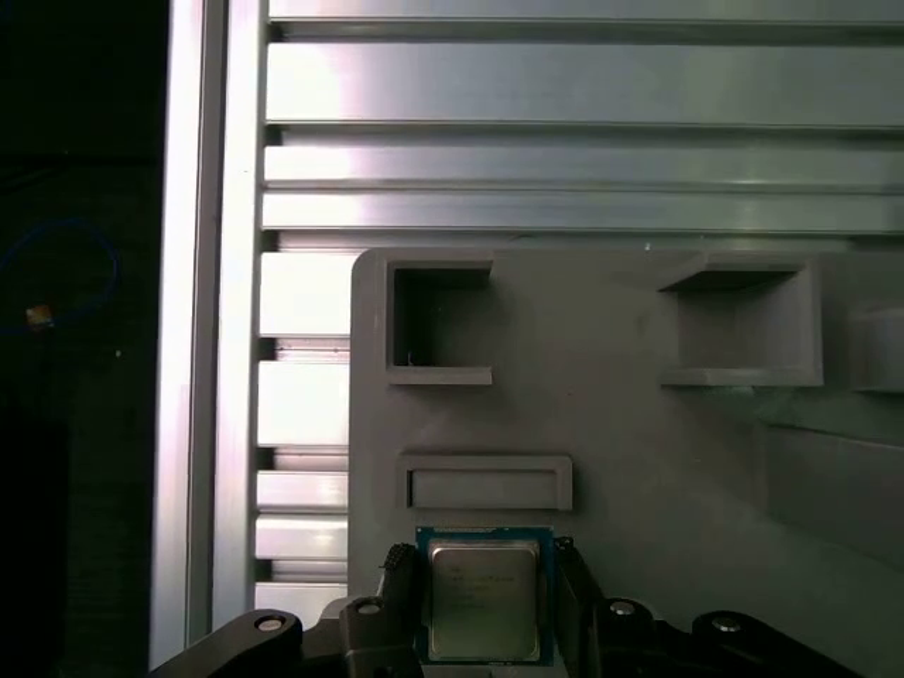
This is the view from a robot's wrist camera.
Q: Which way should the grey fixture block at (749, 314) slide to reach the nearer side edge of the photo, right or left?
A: right
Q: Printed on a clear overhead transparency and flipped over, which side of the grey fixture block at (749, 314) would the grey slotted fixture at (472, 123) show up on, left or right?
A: right
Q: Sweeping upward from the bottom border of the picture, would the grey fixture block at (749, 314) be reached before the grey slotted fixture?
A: yes
